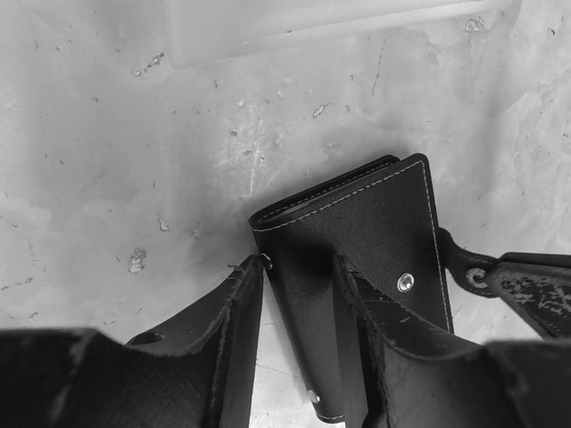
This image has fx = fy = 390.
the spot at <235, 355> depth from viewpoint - 0.084m.
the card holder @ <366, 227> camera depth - 0.151m.
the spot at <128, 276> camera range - 0.134m.
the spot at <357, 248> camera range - 0.151m.
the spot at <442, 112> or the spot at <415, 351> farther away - The spot at <442, 112>.
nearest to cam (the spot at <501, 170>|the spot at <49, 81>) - The spot at <49, 81>.
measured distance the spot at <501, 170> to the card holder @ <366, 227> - 0.103m.
